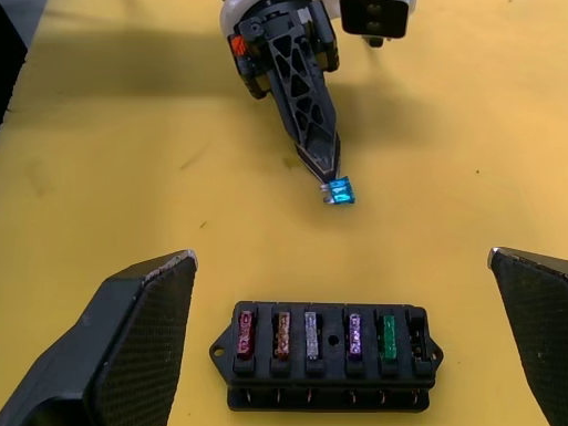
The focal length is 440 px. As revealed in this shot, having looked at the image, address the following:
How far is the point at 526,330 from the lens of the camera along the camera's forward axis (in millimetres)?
86

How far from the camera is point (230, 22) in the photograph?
25.6cm

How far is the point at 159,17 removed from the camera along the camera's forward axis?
0.342 meters

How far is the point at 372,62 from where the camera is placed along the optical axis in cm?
32.9

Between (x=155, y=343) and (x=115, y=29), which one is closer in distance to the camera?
(x=155, y=343)

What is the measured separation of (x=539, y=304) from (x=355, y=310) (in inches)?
4.58

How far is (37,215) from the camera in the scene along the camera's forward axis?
24.2 cm

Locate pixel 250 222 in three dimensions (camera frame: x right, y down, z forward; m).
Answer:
(-0.018, 0.006, 0.246)

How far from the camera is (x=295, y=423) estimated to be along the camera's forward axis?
193mm

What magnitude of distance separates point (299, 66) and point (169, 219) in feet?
0.370

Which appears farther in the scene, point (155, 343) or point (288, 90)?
point (288, 90)

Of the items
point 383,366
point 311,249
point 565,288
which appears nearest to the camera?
point 565,288

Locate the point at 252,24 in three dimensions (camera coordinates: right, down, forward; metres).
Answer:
(-0.017, -0.103, 0.240)

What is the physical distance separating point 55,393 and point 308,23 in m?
0.233

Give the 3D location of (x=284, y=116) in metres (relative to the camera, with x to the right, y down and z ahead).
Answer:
(0.000, -0.055, 0.251)

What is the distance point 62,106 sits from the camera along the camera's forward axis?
0.935 feet

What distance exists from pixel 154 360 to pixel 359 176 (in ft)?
0.689

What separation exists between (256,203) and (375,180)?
7.6 centimetres

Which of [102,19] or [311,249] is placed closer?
[311,249]

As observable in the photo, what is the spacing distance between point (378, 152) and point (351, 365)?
149 mm

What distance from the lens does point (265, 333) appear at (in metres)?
0.189

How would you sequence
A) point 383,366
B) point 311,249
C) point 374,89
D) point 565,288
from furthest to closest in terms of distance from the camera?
point 374,89 → point 311,249 → point 383,366 → point 565,288

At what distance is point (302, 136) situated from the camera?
24.8cm
